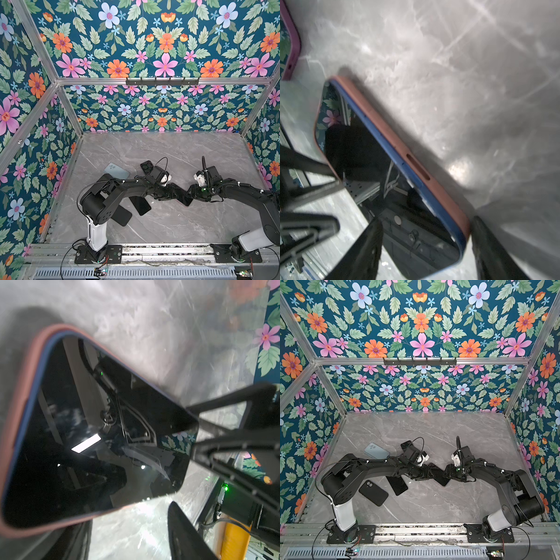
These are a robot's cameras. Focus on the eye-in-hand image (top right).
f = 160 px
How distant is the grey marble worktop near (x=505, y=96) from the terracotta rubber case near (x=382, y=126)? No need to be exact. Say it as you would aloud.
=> Seventy-seven millimetres.
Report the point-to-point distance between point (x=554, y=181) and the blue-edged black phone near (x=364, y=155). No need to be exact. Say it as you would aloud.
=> One hundred fourteen millimetres.
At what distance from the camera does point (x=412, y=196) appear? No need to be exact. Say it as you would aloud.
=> One hundred two millimetres.
